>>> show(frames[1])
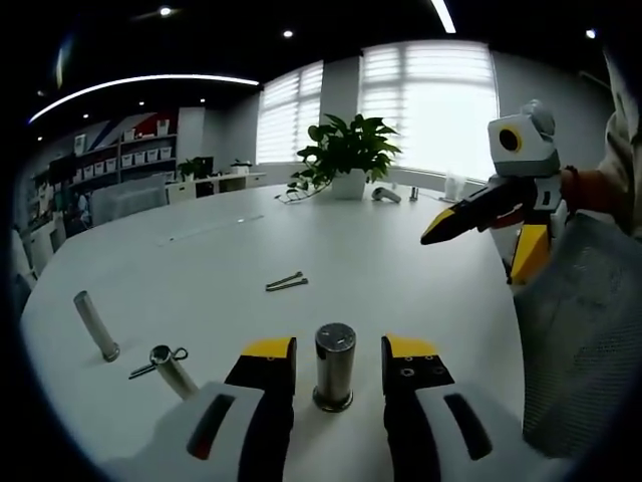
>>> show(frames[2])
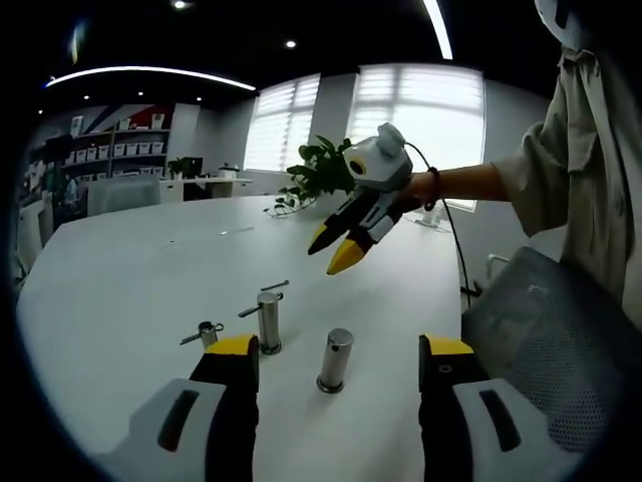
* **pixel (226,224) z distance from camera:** 0.60 m
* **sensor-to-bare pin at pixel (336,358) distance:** 0.14 m
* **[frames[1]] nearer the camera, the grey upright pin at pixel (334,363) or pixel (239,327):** The grey upright pin at pixel (334,363)
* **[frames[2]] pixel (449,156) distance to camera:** 1.99 m
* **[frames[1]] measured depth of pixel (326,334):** 0.09 m
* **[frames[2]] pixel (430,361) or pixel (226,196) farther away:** Pixel (226,196)
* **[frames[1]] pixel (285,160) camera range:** 3.40 m
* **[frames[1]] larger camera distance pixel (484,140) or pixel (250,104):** Pixel (250,104)
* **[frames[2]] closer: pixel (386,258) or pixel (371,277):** Pixel (371,277)
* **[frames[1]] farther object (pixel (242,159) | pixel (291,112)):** Pixel (242,159)
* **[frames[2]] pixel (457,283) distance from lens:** 0.43 m
